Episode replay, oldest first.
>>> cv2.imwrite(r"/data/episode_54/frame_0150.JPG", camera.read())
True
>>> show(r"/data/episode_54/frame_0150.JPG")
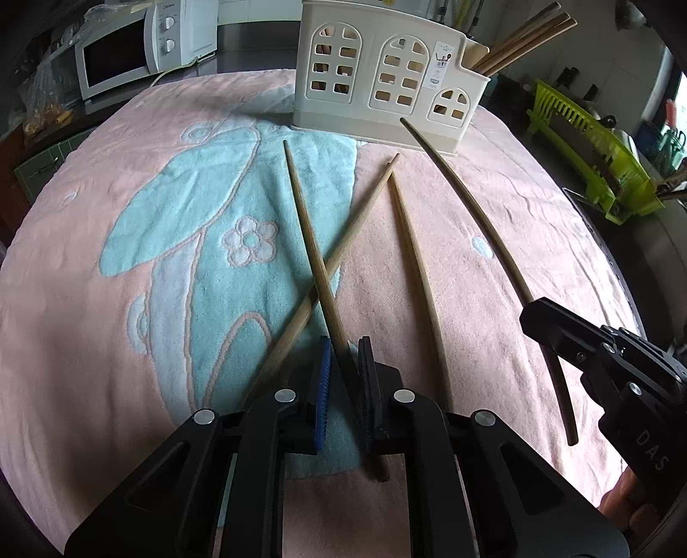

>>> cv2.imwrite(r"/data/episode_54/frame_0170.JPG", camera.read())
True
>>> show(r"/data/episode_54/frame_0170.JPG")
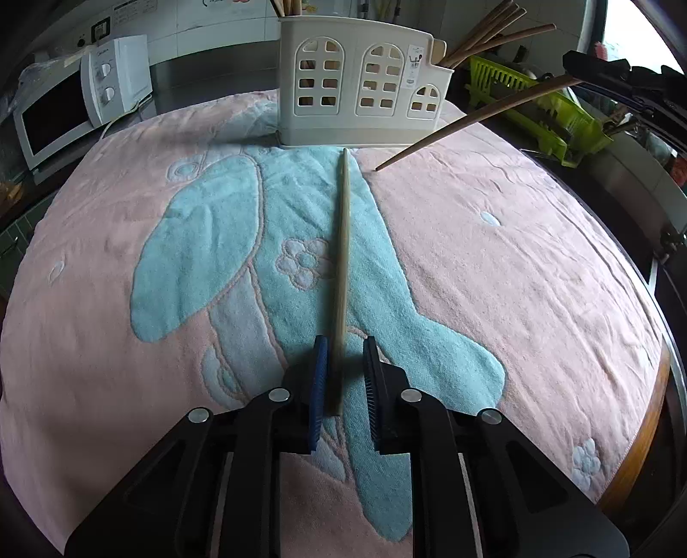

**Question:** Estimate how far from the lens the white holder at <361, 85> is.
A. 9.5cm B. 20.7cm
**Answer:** B.

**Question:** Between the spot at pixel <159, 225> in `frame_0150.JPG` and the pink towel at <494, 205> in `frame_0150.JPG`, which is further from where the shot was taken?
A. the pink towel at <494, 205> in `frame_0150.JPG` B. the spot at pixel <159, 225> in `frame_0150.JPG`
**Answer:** A.

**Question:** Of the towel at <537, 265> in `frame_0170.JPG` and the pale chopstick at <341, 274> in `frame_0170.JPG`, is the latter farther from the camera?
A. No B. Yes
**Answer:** A.

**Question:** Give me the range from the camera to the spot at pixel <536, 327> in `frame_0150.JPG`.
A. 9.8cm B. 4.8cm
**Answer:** A.

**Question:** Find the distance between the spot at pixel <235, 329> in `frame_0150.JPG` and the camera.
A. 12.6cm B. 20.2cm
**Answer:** A.

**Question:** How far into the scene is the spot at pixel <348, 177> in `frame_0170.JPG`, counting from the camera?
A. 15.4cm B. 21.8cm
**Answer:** B.

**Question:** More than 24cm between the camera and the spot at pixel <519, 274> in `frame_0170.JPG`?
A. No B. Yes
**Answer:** A.

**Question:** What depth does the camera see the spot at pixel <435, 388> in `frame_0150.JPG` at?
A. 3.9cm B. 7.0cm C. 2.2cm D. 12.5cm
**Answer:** D.

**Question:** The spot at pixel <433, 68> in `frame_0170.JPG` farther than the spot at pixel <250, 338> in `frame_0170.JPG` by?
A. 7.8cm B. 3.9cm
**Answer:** A.

